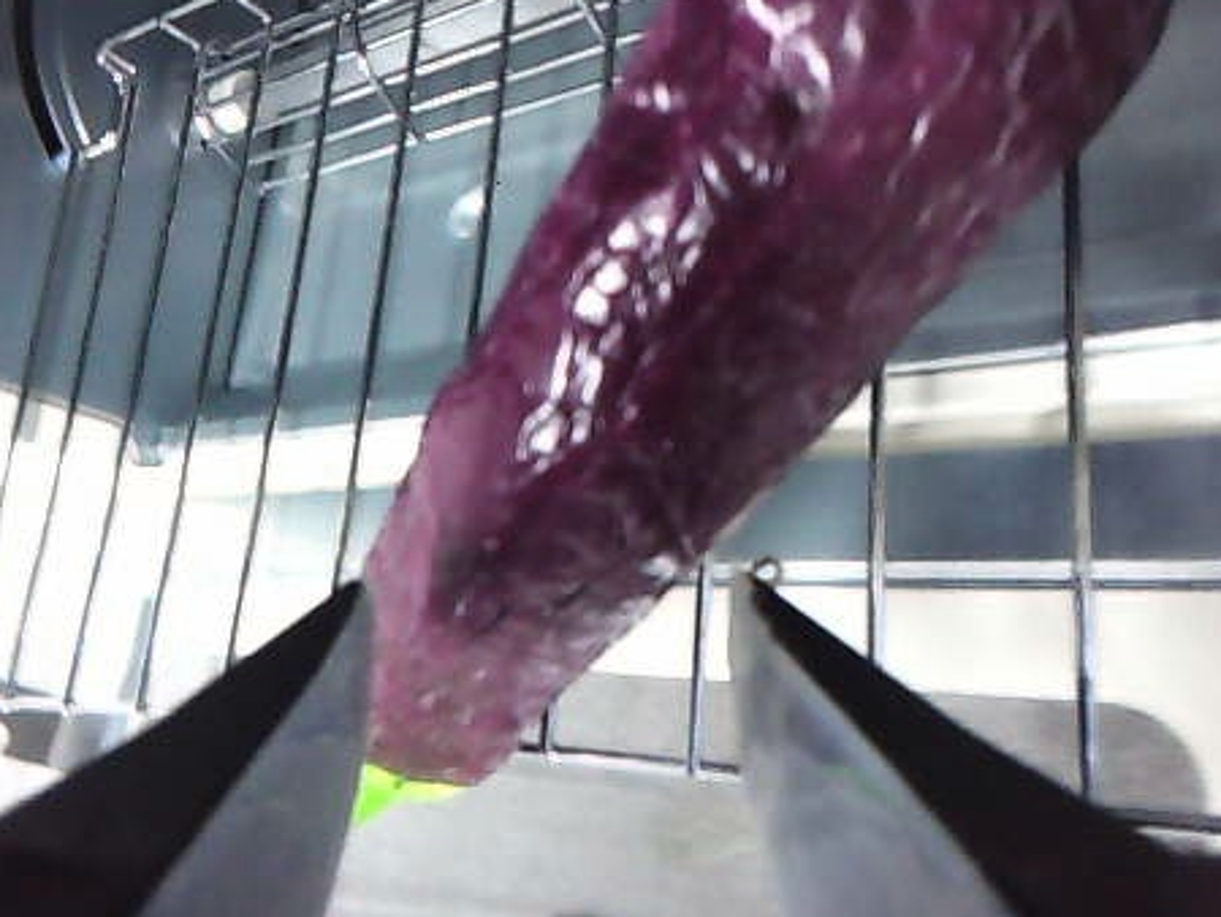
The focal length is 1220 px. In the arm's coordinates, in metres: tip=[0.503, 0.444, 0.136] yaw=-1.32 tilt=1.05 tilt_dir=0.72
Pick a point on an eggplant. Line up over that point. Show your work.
Eggplant: at (812, 188)
Going straight down, the gripper lands at: (560, 608)
Error right in the picture ~ 0.043 m
Error up in the picture ~ 0.026 m
Picture right, in the arm's axes = (cos(yaw), sin(yaw)) = (cos(-1.32), sin(-1.32)) = (0.248, -0.969)
Picture up, in the arm's axes = (-sin(yaw), cos(yaw)) = (0.969, 0.248)
Move = error right * picture right + error up * picture up = 0.043 * (0.248, -0.969) + 0.026 * (0.969, 0.248) = (0.036, -0.035) m
Goal = tip + move = (0.503, 0.444) + (0.036, -0.035) = (0.539, 0.409) m
Length of the move = sqrt(0.036**2 + (-0.035)**2) = 0.050 m
Lined up before moving (within 0.02 m)? 0.050 >= 0.02, so no
